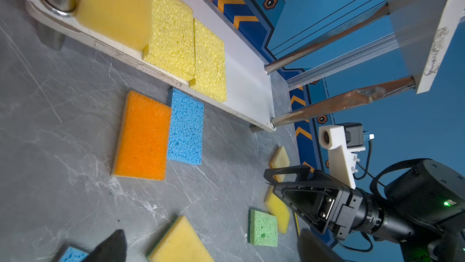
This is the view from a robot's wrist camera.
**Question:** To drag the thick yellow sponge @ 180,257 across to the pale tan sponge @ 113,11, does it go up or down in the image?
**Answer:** Up

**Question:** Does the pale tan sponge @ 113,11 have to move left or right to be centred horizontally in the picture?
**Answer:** Right

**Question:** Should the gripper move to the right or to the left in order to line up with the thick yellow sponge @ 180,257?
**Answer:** Left

